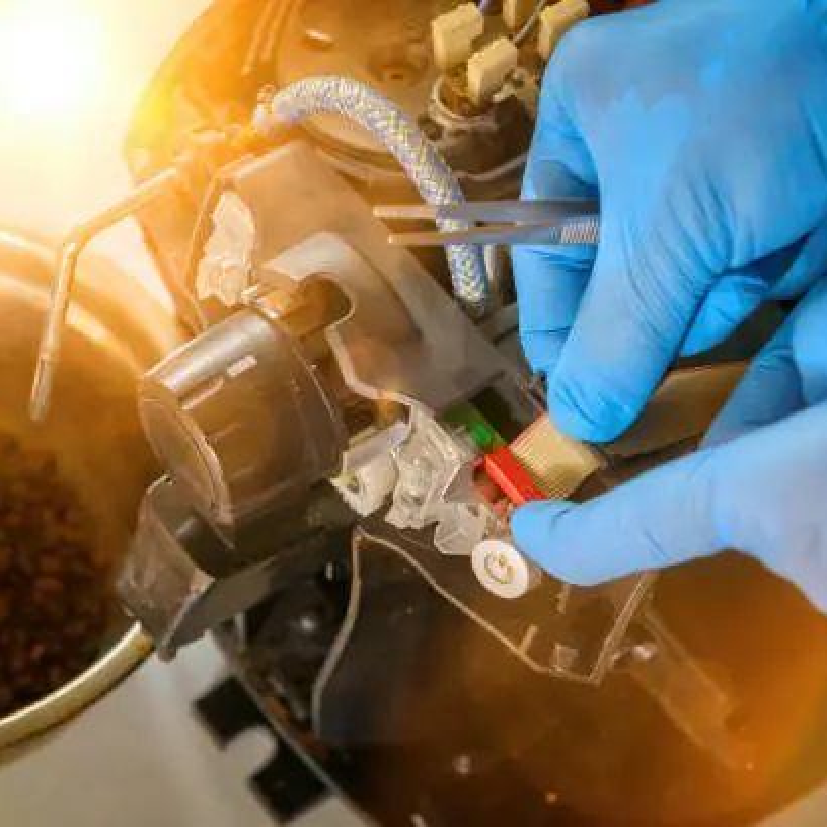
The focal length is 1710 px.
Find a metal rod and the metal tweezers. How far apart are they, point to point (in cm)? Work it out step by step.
Metal rod: at (67, 278), depth ~ 42.8 cm
Metal tweezers: at (501, 221), depth ~ 37.5 cm
Offset across the image ~ 10.7 cm
Depth offset = 42.8 - 37.5 = 5.3 cm
Total distance = sqrt(offset across the image**2 + depth offset**2) = sqrt(10.7**2 + 5.3**2) = 11.9 cm
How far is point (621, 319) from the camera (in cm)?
37.6
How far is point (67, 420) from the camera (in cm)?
53.8
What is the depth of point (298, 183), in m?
0.40
